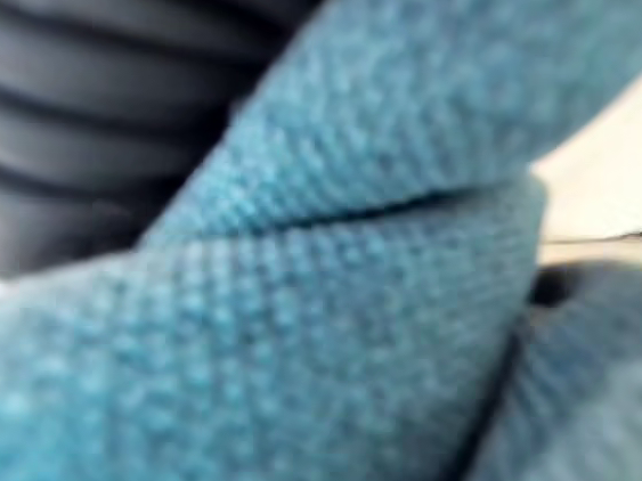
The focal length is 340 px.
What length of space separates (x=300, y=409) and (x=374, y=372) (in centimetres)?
1.6

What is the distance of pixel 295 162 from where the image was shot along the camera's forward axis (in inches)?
2.82

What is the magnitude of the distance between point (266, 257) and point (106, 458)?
0.043 meters

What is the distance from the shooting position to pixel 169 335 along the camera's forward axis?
0.060m

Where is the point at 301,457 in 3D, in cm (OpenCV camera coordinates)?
(-0.3, 3.7, 5.5)

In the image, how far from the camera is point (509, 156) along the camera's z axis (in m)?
0.071

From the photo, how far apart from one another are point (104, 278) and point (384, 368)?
0.187 feet

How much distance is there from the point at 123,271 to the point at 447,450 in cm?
7.4

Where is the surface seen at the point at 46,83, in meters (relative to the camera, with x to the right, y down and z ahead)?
(-0.056, -0.032, 0.069)

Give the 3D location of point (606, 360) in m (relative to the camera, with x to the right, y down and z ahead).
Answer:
(0.051, 0.022, 0.062)

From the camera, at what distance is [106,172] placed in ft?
0.260

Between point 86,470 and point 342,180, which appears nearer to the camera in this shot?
point 86,470

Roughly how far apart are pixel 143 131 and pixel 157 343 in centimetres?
4.6

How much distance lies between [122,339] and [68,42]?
0.057 m

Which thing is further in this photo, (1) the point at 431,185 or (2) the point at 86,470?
(1) the point at 431,185

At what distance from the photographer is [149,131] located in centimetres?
7.4

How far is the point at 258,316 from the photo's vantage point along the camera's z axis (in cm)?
6.3

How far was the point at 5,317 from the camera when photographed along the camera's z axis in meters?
0.060

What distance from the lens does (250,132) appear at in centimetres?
7.0

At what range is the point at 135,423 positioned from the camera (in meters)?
0.052
